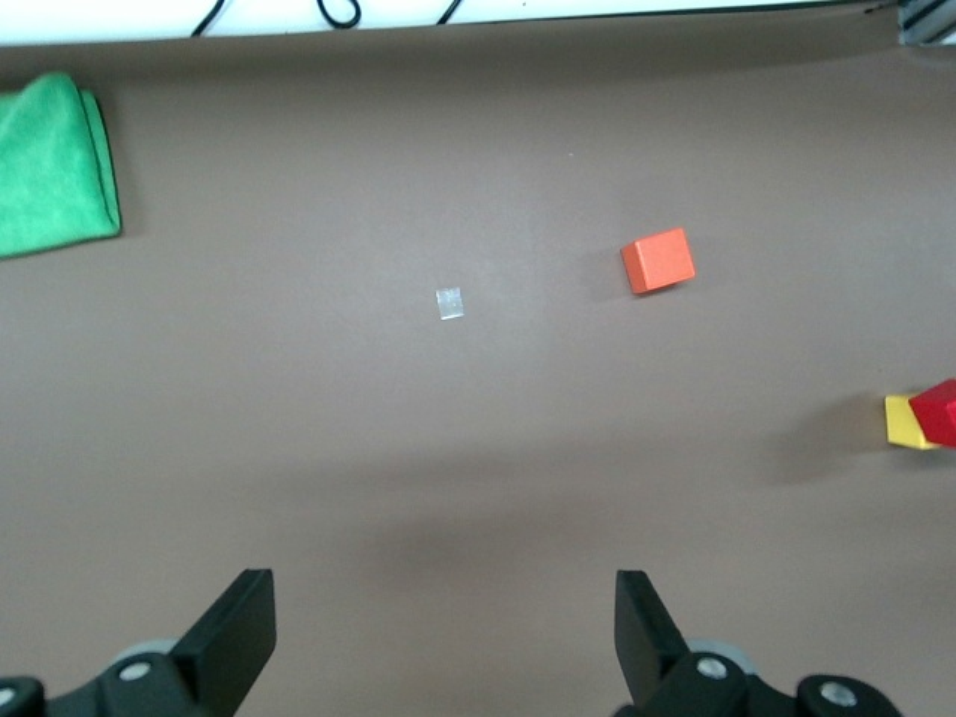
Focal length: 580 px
### Judging by the photo, is the green cloth at pixel (53, 165) more to the left or more to the right than the orange cube at pixel (657, 260)?
A. right
B. left
B

### Is the orange cube at pixel (657, 260) under 90 millimetres wide?
A. No
B. Yes
B

